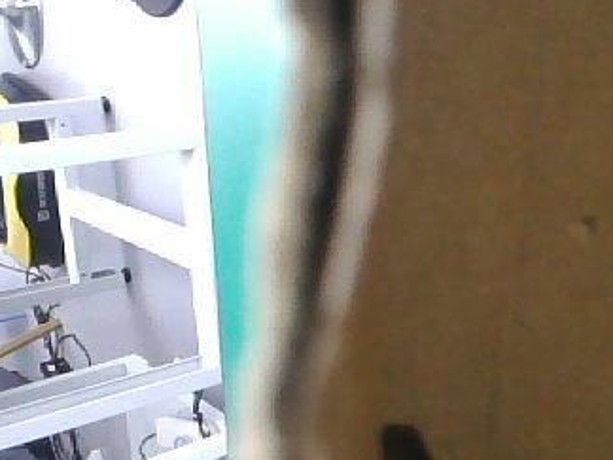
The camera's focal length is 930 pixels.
1. Next: the point at column 99, row 86 or the point at column 212, row 402, which is closer to the camera?
a: the point at column 212, row 402
b: the point at column 99, row 86
a
2. Of the point at column 127, row 214 and the point at column 57, row 190, which is a longer way from the camera?
a: the point at column 127, row 214
b: the point at column 57, row 190
b
3. Depth reading at the point at column 190, row 29?
a: 1.14 m
b: 2.14 m
b
4. Camera distance of the point at column 190, row 12?
a: 3.74 m
b: 6.57 m
c: 2.13 m
c
5. I'm checking: the point at column 157, row 370 further than 3.9 m from the camera?
a: No
b: Yes
a
